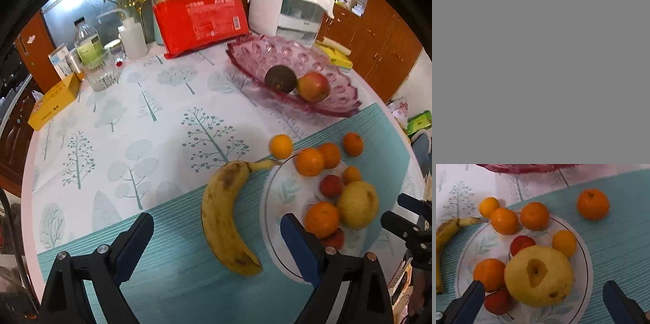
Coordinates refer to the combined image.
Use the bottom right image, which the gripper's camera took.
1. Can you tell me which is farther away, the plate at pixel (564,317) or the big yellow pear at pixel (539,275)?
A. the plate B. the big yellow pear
A
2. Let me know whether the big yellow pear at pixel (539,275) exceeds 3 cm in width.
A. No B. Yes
B
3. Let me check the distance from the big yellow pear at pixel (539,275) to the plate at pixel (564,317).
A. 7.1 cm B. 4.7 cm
A
